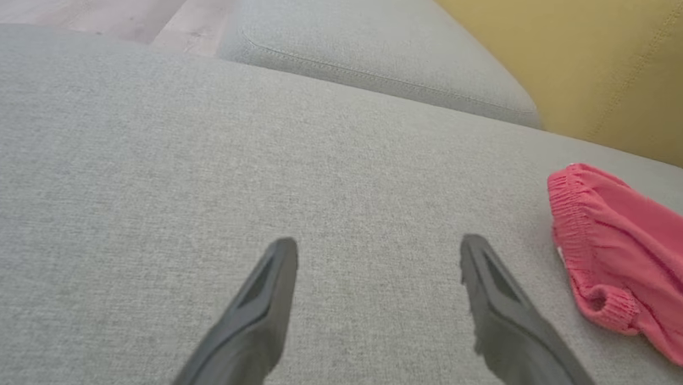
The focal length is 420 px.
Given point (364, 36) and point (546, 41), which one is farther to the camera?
point (546, 41)

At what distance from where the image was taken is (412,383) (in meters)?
0.183

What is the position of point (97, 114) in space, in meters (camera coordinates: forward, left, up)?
(0.286, 0.160, 0.051)

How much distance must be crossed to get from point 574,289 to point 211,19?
170.2cm

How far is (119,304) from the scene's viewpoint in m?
0.182

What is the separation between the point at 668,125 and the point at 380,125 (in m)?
0.600

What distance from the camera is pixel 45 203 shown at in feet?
0.704

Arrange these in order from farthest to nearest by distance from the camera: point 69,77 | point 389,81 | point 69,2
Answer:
point 69,2
point 389,81
point 69,77

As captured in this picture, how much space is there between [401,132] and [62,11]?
145.8cm

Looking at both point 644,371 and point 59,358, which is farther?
point 644,371

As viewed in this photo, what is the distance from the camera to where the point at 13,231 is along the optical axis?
7.81 inches

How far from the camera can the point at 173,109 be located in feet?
1.030

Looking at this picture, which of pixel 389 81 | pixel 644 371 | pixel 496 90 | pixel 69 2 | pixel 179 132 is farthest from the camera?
pixel 69 2

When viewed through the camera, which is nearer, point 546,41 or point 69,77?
point 69,77

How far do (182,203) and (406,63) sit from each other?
1.693 ft

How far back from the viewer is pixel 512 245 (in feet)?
0.893

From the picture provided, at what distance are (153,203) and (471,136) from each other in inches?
11.80

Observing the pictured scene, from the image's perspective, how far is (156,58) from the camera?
40.0 cm

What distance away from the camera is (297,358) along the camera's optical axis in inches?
7.12

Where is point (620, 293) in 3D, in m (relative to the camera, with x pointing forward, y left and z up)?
(0.219, -0.159, -0.058)

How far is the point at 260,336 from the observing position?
79 mm

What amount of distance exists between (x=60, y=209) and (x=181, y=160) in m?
0.071

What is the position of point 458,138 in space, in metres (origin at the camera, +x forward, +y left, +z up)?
(0.395, -0.113, 0.052)
